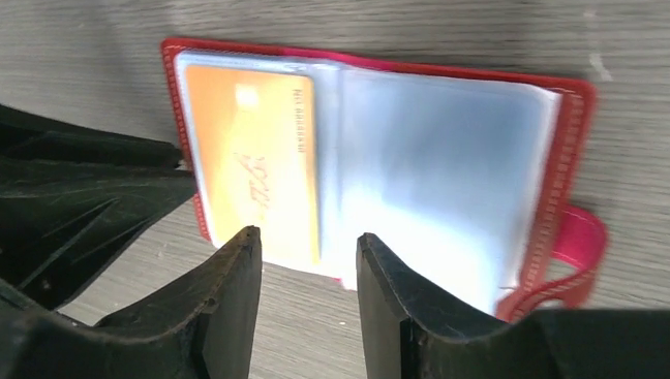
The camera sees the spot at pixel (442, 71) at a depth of 5.6 inches.
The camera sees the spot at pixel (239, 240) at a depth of 5.0 inches.
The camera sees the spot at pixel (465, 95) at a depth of 5.3 inches.
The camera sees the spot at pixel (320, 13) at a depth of 6.0 inches.
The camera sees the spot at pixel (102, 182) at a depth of 6.5 inches.
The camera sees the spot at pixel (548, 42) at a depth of 5.0 inches.
